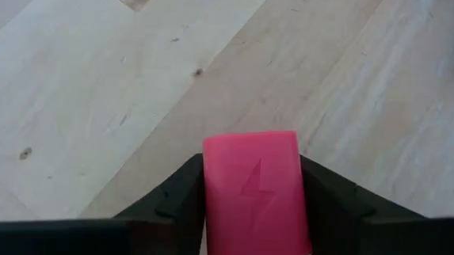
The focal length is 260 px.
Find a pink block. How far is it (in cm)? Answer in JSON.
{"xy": [257, 222], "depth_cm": 7.6}
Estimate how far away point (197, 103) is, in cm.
11.5
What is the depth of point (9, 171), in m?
0.107
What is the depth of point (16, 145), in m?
0.110
